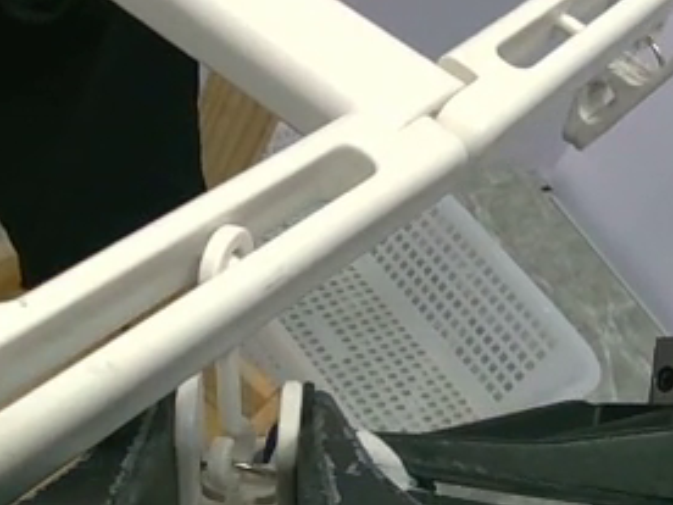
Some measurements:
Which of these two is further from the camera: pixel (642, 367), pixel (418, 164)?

pixel (642, 367)

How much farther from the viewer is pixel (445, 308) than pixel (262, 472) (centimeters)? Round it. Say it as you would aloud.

seventy-two centimetres

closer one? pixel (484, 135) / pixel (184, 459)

pixel (184, 459)

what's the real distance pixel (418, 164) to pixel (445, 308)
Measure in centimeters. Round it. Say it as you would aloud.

seventy-two centimetres

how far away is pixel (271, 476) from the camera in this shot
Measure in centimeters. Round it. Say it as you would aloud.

fourteen centimetres

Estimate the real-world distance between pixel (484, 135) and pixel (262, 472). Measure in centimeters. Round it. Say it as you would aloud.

six centimetres

